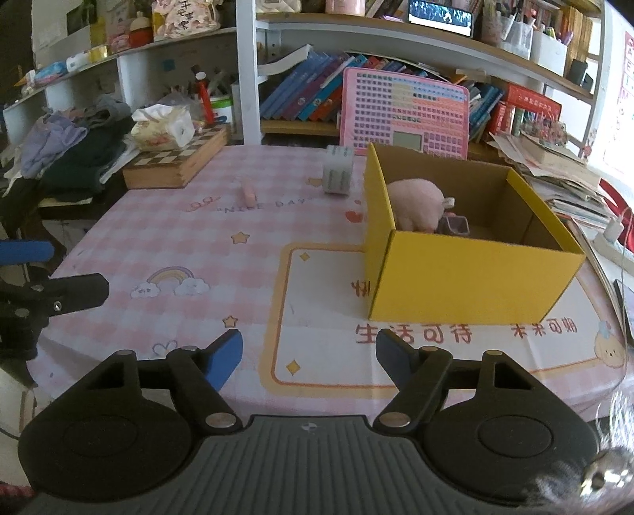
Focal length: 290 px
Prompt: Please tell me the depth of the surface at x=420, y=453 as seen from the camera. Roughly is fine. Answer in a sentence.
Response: I'd estimate 2 inches.

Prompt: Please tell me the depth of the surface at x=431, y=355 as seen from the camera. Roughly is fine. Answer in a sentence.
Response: I'd estimate 3 inches.

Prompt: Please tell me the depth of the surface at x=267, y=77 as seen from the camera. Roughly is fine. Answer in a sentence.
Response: I'd estimate 26 inches.

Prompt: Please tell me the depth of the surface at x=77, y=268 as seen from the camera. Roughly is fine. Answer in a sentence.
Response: I'd estimate 14 inches.

